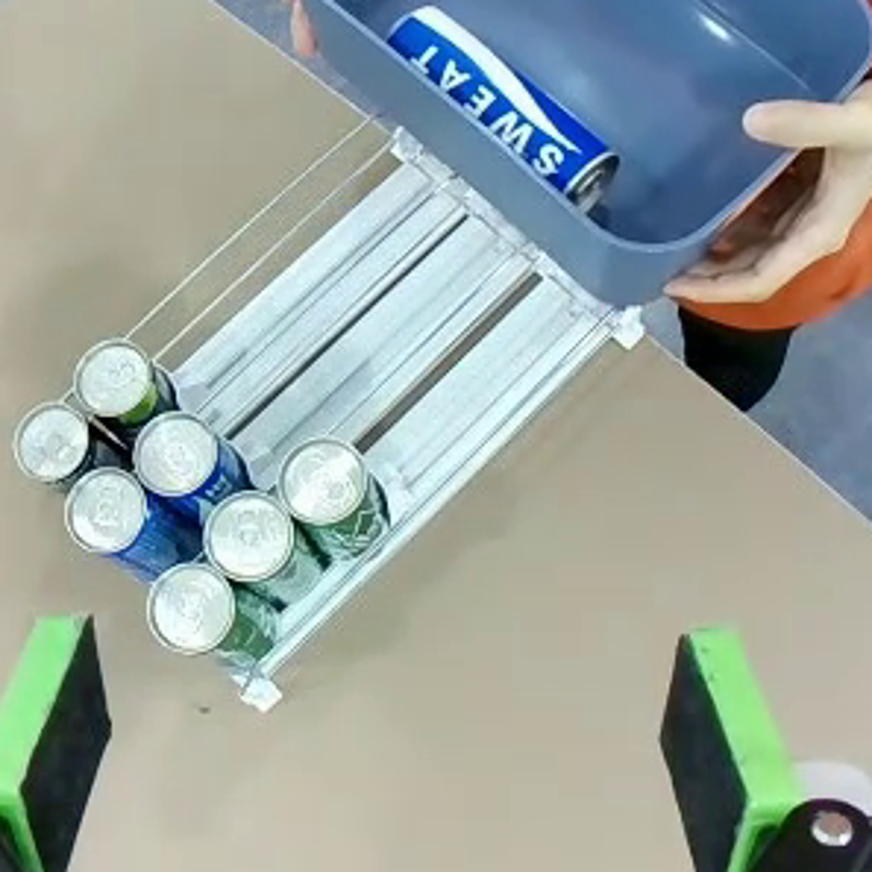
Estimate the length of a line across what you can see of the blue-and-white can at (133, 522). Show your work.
Real size ≈ 4.4 cm
Opposite edges: (105, 557), (151, 500)
Apparent size = √((151 - 105)² + (557 - 500)²) = 73 px
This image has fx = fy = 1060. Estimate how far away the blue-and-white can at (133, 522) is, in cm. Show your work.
Distance = focal length · real size / apparent size = 1060 · 4.4 / 73 = 63.9 cm
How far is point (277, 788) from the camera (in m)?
0.673
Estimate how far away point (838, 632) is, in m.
0.660
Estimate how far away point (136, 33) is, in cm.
91.1
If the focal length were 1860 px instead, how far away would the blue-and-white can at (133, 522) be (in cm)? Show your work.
Distance = focal length · real size / apparent size = 1860 · 4.4 / 73 = 112.1 cm
